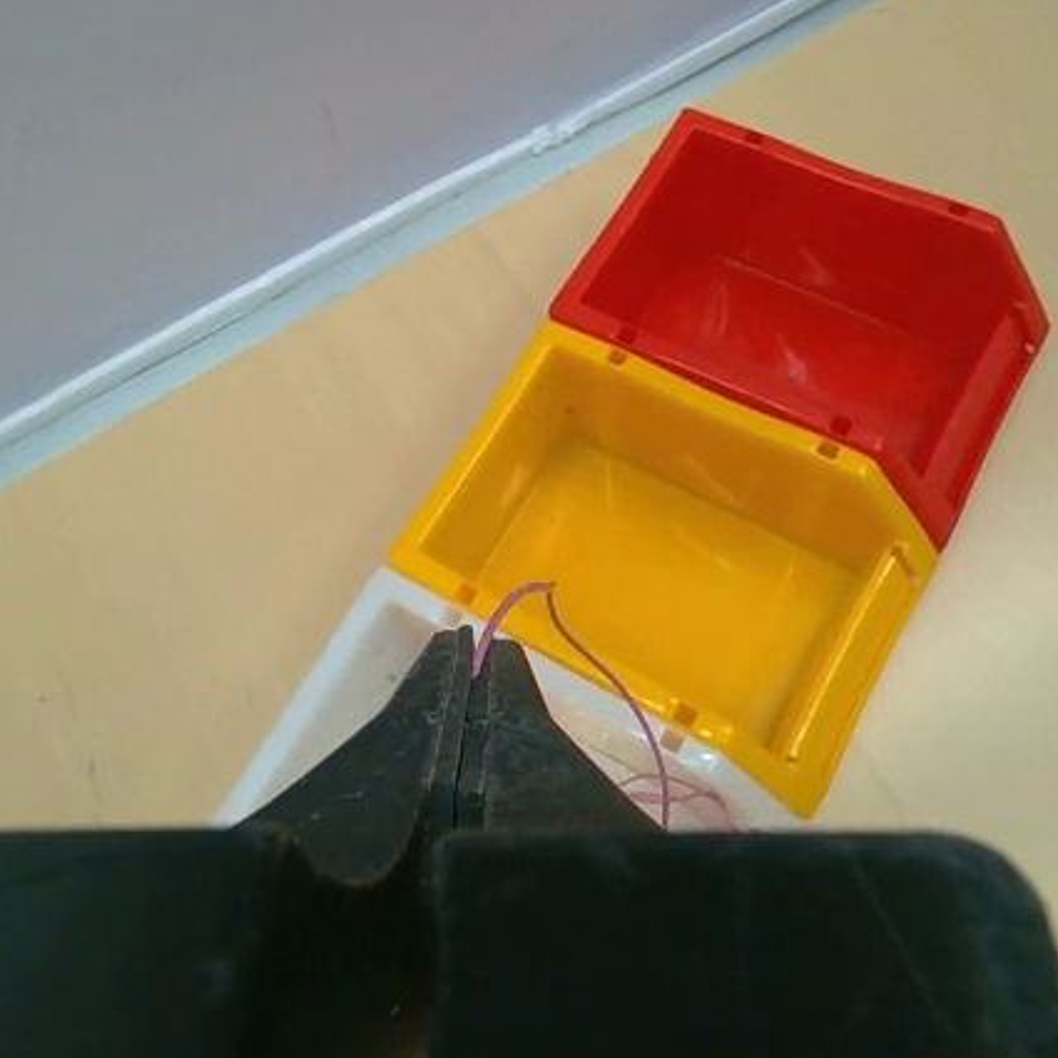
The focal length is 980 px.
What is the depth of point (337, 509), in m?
0.457
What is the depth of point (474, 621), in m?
0.347
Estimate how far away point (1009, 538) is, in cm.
41.5
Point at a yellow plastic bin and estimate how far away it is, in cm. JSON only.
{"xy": [740, 563], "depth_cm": 42.2}
